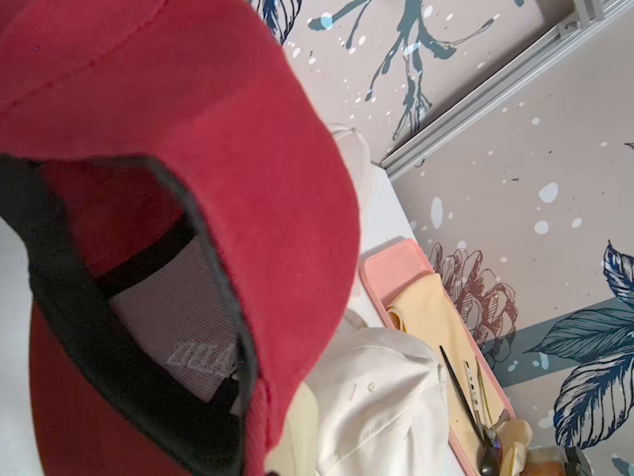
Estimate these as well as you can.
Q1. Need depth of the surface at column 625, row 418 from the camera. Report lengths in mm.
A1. 731 mm.

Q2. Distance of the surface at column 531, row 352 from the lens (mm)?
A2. 818 mm.

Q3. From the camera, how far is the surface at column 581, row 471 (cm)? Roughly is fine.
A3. 62 cm.

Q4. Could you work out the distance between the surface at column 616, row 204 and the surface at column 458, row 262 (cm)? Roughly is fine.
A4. 26 cm.

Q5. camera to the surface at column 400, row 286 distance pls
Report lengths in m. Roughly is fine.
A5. 0.71 m.

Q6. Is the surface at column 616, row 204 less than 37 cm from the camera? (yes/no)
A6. No.

